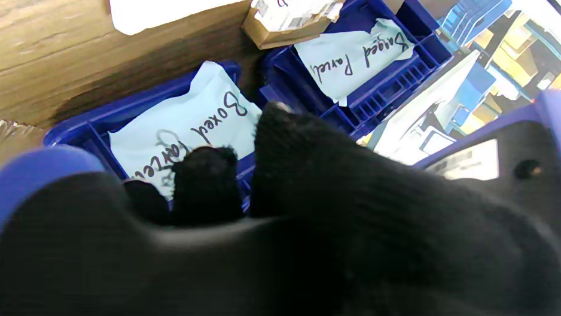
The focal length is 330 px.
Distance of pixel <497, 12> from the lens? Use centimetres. 113cm.
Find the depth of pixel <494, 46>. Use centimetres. 109cm.
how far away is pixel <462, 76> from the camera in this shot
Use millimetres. 951mm.
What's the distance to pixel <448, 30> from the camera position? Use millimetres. 1059mm.
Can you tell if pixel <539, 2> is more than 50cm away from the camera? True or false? True.
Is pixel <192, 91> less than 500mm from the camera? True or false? True.
